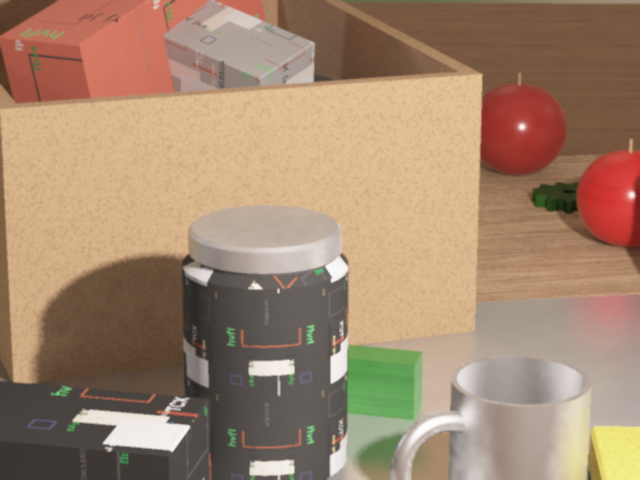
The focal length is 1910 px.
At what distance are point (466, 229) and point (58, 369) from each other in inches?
10.72

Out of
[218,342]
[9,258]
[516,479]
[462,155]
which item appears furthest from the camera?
[462,155]

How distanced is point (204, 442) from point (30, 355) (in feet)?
0.777

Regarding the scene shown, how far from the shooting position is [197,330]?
98.4 cm

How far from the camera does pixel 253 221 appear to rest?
1.002 m

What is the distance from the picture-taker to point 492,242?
1.420m

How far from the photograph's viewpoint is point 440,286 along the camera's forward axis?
1.220m

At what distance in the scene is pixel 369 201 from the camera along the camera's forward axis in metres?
1.187

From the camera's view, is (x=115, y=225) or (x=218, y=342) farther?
(x=115, y=225)

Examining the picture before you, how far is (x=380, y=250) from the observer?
119.9 cm

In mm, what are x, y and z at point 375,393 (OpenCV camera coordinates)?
(32, 88, 1098)

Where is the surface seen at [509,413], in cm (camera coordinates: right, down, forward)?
(9.0, 8.2, 90.2)

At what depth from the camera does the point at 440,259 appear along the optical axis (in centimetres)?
121.4

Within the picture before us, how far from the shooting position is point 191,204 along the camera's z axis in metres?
1.149

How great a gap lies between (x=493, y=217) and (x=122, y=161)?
1.427 feet

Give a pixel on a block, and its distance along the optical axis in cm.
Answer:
[384,382], 109.4 cm

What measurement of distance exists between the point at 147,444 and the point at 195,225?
14.9 cm

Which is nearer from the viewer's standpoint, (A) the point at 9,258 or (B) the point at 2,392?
(B) the point at 2,392
